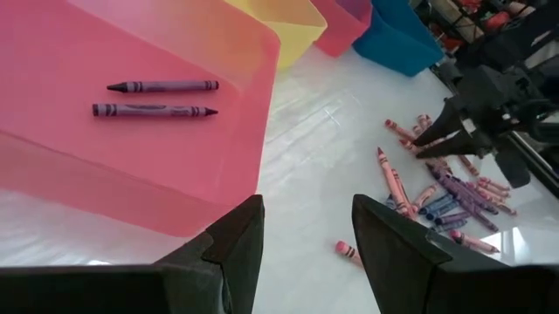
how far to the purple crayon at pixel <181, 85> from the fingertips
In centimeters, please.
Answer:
19 cm
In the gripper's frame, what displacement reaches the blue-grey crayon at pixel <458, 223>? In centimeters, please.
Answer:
right by 22 cm, down by 15 cm, forward by 22 cm
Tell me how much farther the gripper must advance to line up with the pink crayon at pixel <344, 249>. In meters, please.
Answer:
0.11 m
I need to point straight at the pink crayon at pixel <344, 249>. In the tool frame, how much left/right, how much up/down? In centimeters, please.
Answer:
right by 4 cm, down by 10 cm
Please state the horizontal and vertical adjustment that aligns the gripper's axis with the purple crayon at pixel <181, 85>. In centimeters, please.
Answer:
left by 10 cm, up by 3 cm
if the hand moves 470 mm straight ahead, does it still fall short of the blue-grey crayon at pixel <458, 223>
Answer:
nope
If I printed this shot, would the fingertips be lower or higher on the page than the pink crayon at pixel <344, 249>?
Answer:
higher
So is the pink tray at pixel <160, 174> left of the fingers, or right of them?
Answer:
left
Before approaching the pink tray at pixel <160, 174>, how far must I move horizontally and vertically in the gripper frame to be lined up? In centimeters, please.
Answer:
left by 10 cm, down by 2 cm
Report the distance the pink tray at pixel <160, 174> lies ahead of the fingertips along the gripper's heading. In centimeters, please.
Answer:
9 cm
